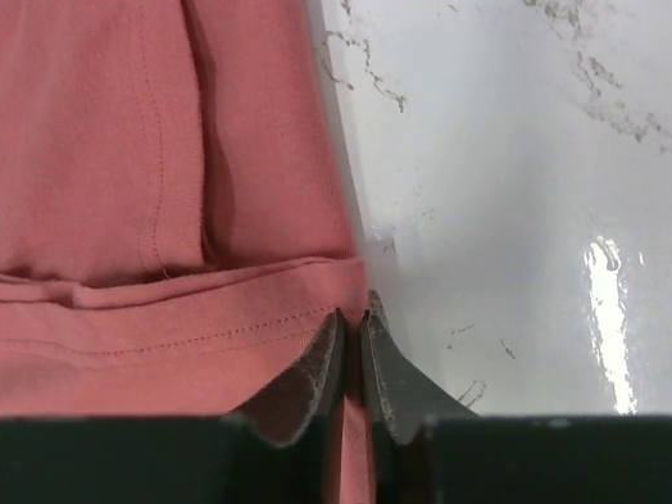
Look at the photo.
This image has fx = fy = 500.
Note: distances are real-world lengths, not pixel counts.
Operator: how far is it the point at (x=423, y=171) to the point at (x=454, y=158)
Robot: It's about 1 cm.
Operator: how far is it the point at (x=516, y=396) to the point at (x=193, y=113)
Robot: It's about 13 cm.
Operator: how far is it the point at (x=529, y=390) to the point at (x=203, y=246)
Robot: It's about 11 cm.
